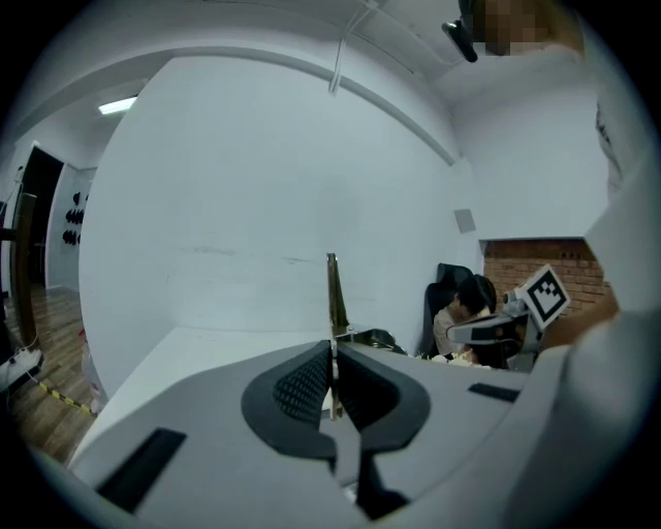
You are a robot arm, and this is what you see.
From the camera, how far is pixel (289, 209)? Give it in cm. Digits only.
57.1
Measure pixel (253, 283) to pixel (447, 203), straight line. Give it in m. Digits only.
1.483
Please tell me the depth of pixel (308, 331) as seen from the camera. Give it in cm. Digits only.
62.2
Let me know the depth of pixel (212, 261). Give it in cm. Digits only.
46.7
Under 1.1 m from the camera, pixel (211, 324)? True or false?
True
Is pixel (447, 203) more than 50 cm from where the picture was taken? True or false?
True
